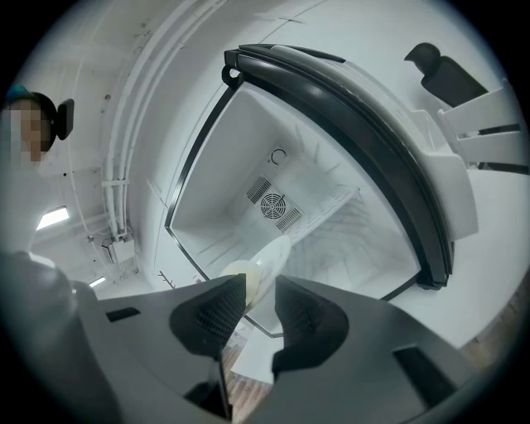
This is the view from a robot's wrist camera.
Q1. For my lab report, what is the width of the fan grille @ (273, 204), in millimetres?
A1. Somewhere near 78 millimetres.

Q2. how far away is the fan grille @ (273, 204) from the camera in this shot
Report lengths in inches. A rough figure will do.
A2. The depth is 15 inches.

